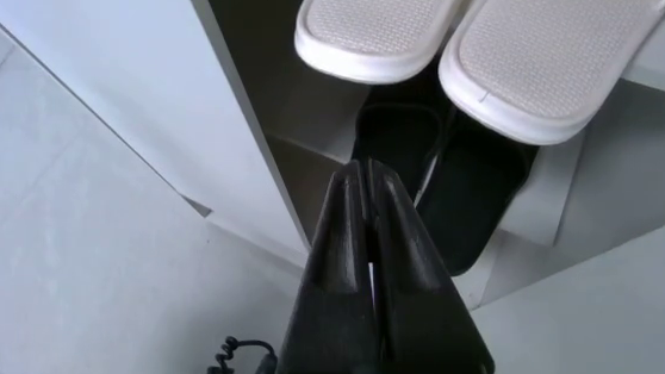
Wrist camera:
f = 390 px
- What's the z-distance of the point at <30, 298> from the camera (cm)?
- 78.7 cm
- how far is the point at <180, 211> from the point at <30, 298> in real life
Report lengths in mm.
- 340 mm
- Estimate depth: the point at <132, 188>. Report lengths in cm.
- 87.6 cm
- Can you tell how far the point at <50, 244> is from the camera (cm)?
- 83.3 cm
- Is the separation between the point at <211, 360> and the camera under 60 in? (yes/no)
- Yes
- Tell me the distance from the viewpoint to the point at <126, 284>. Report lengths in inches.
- 30.6 in
